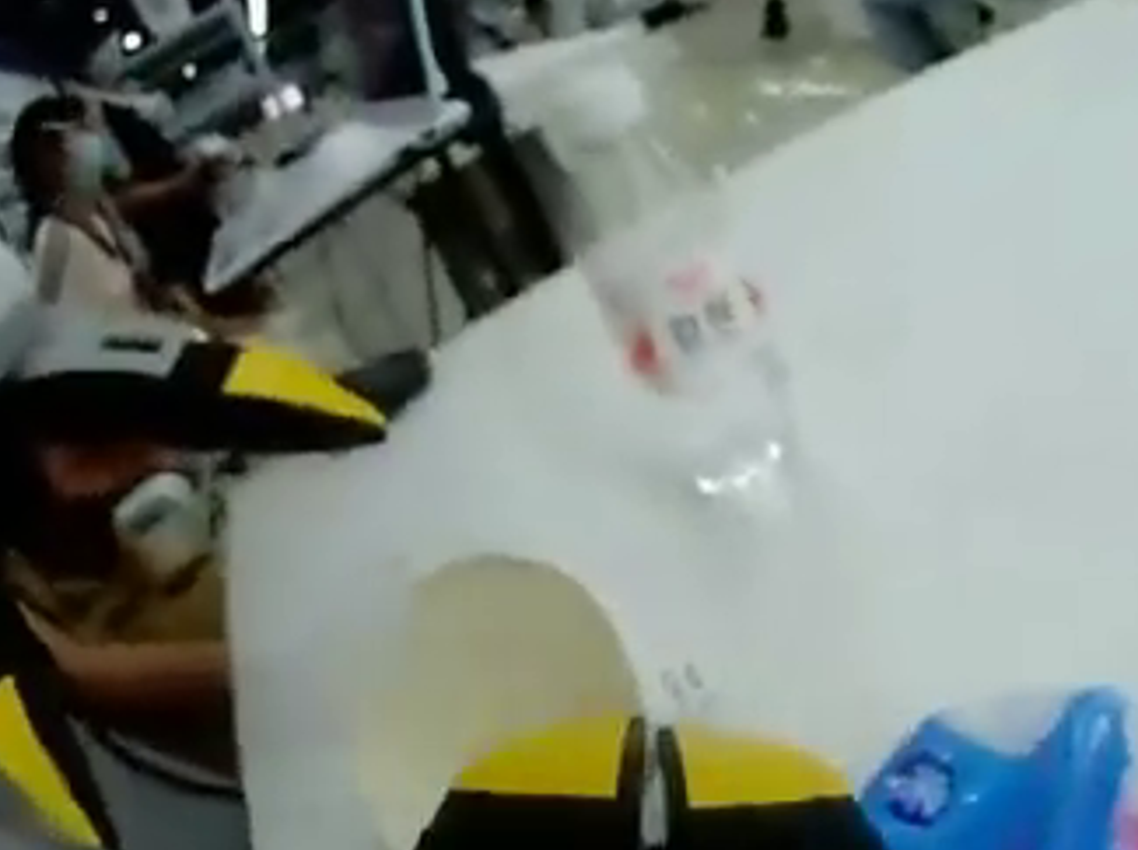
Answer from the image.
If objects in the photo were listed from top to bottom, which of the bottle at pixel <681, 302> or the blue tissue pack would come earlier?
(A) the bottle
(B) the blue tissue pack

(A) the bottle

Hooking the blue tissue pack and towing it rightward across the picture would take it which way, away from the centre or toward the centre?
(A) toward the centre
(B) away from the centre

(B) away from the centre

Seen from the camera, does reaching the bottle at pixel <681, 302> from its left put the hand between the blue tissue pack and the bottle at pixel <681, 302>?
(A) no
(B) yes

(A) no

